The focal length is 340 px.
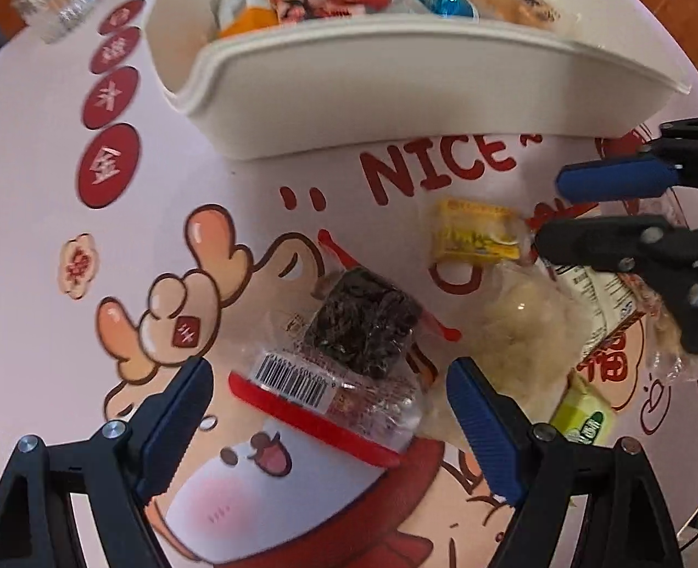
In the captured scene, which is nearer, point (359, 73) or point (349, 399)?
point (359, 73)

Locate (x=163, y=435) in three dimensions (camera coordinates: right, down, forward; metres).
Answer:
(-0.046, 0.039, 0.070)

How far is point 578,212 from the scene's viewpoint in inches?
6.48

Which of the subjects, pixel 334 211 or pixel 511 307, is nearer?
pixel 511 307

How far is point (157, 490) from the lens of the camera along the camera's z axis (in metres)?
0.060

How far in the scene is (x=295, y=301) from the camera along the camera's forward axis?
0.508ft

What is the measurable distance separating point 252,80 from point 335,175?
0.074m

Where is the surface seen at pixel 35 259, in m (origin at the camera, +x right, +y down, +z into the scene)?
(-0.208, -0.014, 0.152)

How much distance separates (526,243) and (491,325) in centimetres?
6.2

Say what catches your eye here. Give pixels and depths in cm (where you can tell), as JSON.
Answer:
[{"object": "printed tabletop", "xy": [26, 284]}, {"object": "dark snack packet", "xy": [347, 355], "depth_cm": 13.6}, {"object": "white bin", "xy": [383, 101], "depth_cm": 13.0}]

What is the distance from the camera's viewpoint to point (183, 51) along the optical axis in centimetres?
11.5

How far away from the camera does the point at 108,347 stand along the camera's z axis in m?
0.146

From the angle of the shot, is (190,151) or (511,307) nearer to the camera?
(511,307)

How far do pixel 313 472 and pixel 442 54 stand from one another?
0.185 meters

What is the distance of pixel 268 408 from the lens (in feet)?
0.470

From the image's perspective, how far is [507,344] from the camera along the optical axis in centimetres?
12.3

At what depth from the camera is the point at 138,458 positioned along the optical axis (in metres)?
0.059

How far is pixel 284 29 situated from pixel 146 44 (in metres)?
0.056
